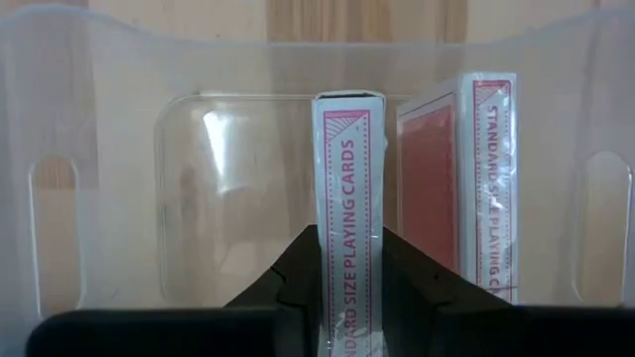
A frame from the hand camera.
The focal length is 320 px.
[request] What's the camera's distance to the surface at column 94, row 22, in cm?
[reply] 16.3
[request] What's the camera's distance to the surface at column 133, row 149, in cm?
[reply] 16.9
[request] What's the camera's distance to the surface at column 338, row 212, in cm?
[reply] 8.4
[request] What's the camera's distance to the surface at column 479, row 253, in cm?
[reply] 10.5
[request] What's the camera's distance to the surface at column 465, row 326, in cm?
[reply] 4.6
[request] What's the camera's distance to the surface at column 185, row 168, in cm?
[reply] 17.1
